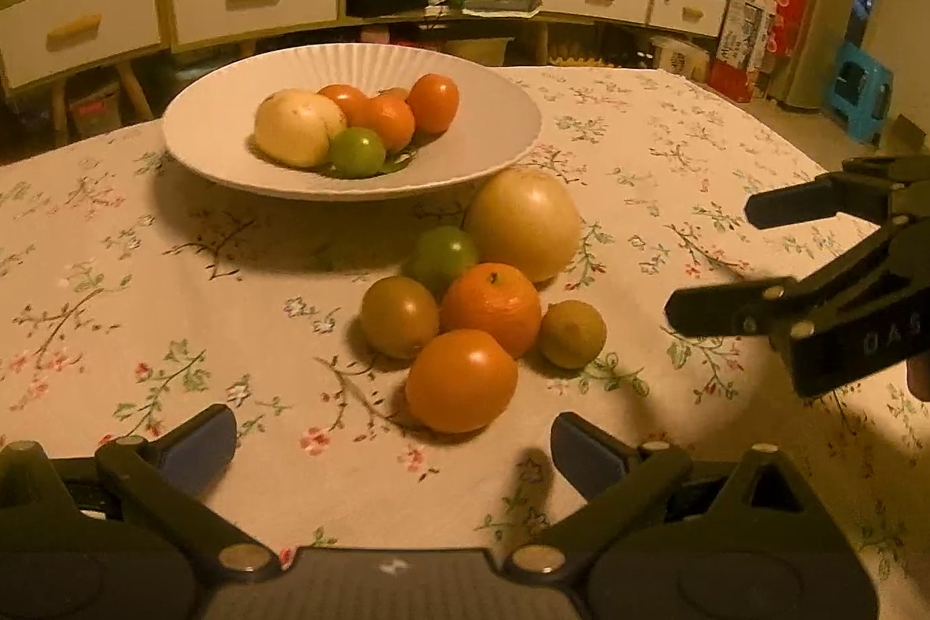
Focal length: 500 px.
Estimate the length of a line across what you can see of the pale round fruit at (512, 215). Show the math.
True size ≈ 5.0 cm
Edges: (474, 198), (579, 245)
Size in the image = √((579 - 474)² + (245 - 198)²) = 115 px
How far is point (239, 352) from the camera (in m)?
0.180
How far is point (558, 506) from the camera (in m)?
0.141
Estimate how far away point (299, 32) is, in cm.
101.0
